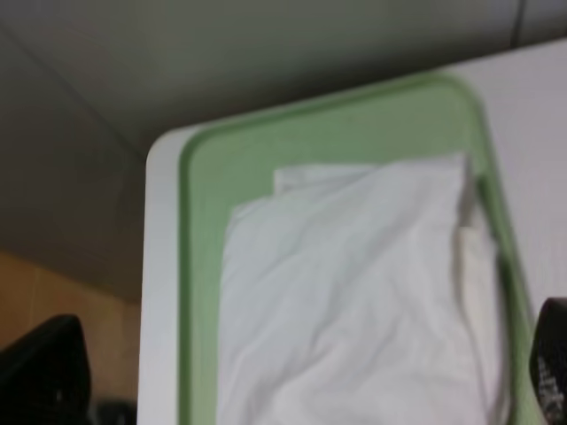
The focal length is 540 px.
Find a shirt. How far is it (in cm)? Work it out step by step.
Pixel: (354, 302)
Opposite edges: (221, 288), (500, 288)
Size in the image = 500 - 221 = 279 px
Physical size: about 20.5 cm
Depth = focal length * physical size / size in the image = 540 * 20.5 / 279 = 39.7 cm
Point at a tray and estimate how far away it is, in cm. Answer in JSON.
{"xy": [202, 266], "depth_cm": 44.2}
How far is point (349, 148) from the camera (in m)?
0.438
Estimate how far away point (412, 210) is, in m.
0.393
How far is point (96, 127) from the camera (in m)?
0.555
